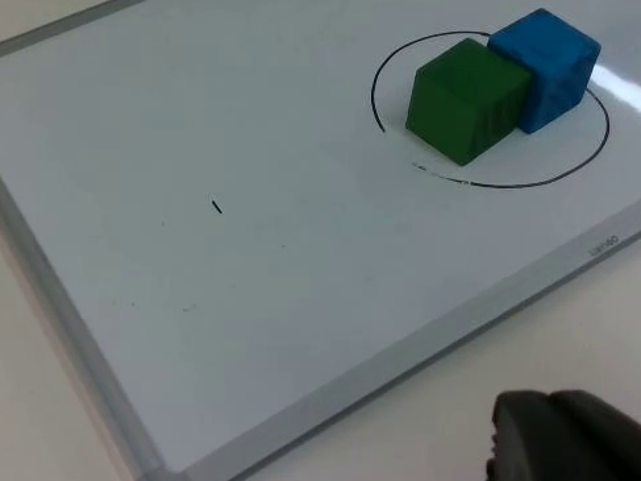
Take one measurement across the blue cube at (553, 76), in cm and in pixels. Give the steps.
Actual size ≈ 6.8 cm
Edge pixels: (522, 18), (572, 109)
Size in the image = √((572 − 522)² + (109 − 18)²) = 104 px
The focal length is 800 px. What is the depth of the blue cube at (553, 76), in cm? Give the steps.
Distance = focal length × actual size / size in the image = 800 × 6.8 / 104 = 52.3 cm
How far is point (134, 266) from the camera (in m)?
0.480
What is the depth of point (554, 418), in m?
0.106
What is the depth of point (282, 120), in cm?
55.3
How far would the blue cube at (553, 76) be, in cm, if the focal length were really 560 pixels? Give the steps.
Distance = focal length × actual size / size in the image = 560 × 6.8 / 104 = 36.6 cm
